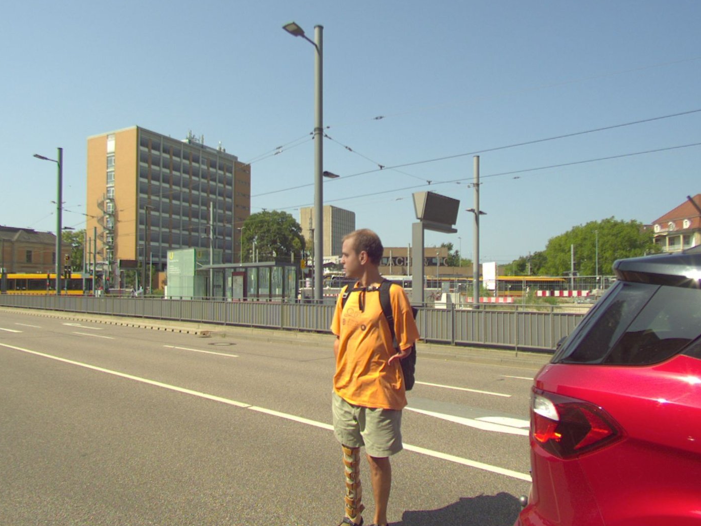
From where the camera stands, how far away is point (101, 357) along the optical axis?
33.2 ft

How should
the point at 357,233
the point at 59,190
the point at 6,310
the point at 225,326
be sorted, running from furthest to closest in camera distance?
the point at 6,310 → the point at 59,190 → the point at 225,326 → the point at 357,233

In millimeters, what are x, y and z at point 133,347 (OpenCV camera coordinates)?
(-5484, 2075, 12314)

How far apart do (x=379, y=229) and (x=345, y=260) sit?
0.83ft

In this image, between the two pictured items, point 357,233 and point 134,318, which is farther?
point 134,318

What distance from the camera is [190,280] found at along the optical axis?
3775 centimetres

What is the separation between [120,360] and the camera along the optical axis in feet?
32.1

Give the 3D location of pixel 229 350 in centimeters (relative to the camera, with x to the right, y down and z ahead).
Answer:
(-303, 211, 1235)

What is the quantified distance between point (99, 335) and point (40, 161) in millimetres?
15815

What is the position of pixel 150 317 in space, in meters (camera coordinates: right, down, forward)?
(-8.19, 2.18, 20.07)

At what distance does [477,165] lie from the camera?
22873mm

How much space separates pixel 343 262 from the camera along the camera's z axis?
111 inches

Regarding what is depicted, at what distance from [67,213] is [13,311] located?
27.3ft

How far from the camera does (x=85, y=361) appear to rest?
9.37 m

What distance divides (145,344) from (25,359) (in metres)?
4.03

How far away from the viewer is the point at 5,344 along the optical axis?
494 inches

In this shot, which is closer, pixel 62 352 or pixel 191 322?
pixel 62 352

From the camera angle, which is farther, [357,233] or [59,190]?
[59,190]

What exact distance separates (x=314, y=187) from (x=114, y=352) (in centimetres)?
686

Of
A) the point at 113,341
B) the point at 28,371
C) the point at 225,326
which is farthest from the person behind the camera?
the point at 225,326

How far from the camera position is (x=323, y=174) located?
48.7 feet

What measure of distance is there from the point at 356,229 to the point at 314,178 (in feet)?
39.6

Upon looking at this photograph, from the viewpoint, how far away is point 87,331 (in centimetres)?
1820
